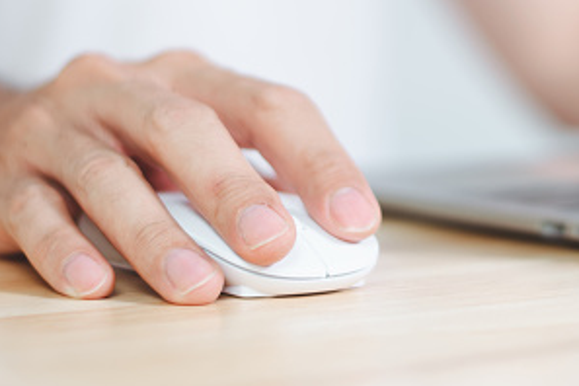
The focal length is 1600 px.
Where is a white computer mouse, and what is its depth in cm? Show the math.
Position in the image: (281, 275)
Endpoints: (82, 229), (371, 268)
Apparent span = sqrt((371 - 82)**2 + (268 - 229)**2) = 292 px
True span ~ 9.8 cm
Depth = focal length * true span / apparent span = 1600 * 9.8 / 292 = 53.7 cm
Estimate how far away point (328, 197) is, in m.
0.552
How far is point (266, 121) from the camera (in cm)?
58.1
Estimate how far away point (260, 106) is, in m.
0.584
